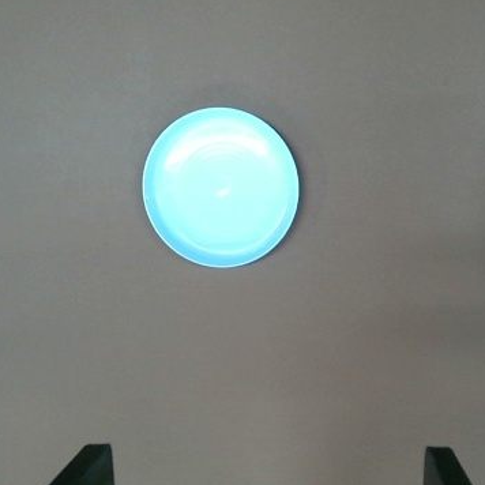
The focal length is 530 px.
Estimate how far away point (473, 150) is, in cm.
60.8
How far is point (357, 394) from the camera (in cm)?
67.2
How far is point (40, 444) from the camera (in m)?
0.712
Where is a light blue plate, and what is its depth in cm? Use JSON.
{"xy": [221, 187], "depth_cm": 62.7}
